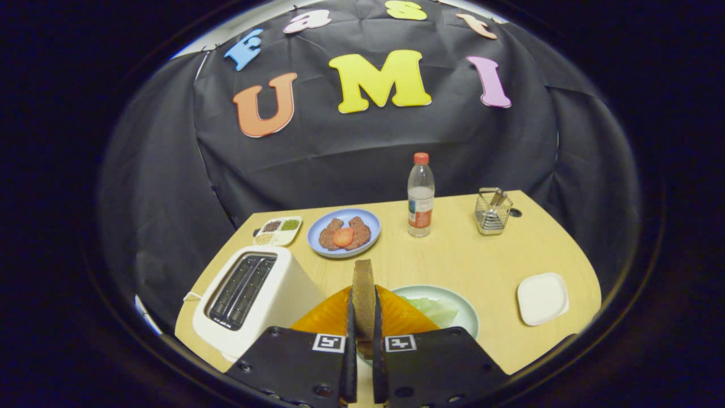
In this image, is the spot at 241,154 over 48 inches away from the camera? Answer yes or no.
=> No
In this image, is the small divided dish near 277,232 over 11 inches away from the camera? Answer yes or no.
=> Yes
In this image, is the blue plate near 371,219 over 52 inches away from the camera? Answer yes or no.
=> No
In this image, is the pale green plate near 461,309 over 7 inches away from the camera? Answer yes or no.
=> Yes
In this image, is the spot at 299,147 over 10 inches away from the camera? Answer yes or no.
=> Yes
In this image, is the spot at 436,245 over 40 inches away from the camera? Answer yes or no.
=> No
